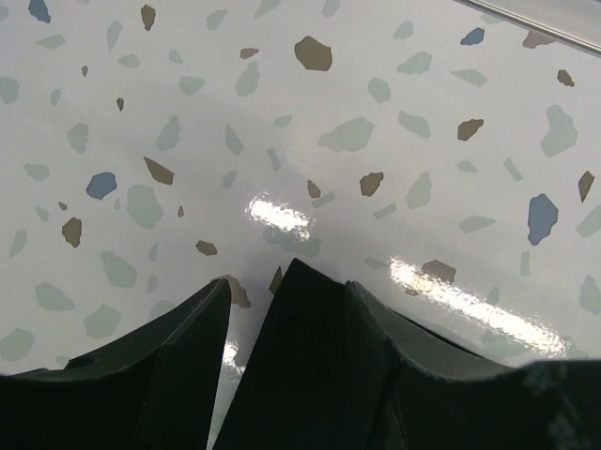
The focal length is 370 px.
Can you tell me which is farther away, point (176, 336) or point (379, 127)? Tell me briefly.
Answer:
Point (379, 127) is more distant.
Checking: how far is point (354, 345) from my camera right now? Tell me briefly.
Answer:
That's 12.2 centimeters.
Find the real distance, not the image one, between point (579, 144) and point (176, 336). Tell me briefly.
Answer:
Straight line: 17.4 centimeters.
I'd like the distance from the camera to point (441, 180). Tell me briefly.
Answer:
15.9 centimeters, roughly.
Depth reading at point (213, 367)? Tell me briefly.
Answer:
12.1 centimeters, roughly.
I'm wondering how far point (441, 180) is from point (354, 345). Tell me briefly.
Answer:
Looks like 8.3 centimeters.
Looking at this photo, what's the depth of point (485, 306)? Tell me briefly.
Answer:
Roughly 15.6 centimeters.
